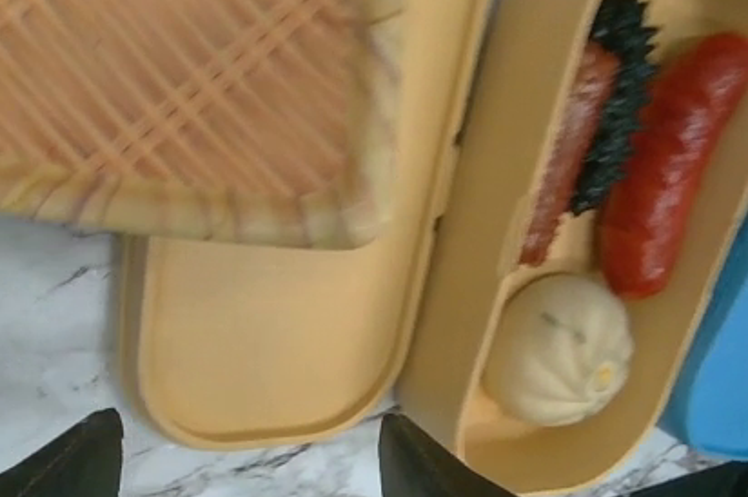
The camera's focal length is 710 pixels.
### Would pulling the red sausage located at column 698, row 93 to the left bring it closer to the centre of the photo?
yes

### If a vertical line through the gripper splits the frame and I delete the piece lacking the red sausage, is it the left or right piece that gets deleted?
left

